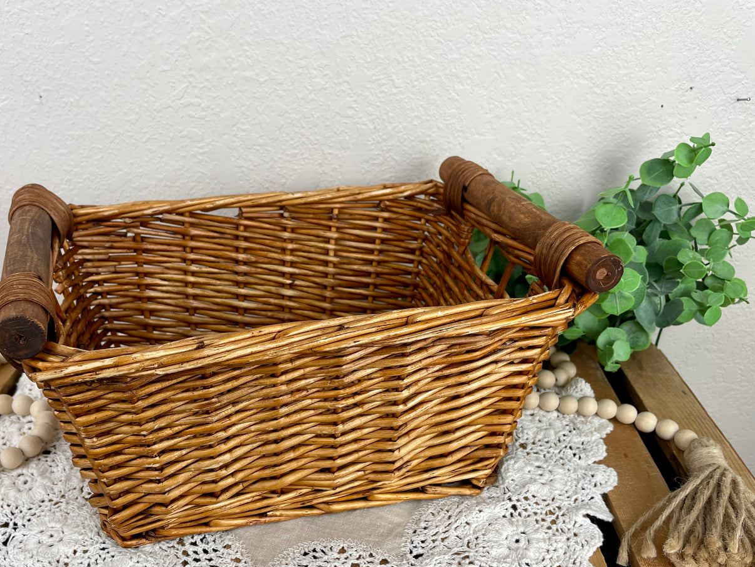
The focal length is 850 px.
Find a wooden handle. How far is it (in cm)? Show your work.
Position in the image: (528, 223)
Opposite edges: (441, 165), (618, 281)
Apparent span = √((618 − 441)² + (281 − 165)²) = 212 px
True span ≈ 13.2 cm
Distance from the camera = focal length × true span ÷ apparent span = 850 × 13.2 ÷ 212 = 52.9 cm
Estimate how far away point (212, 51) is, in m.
0.625
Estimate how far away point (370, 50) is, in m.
0.626
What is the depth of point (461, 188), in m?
0.598
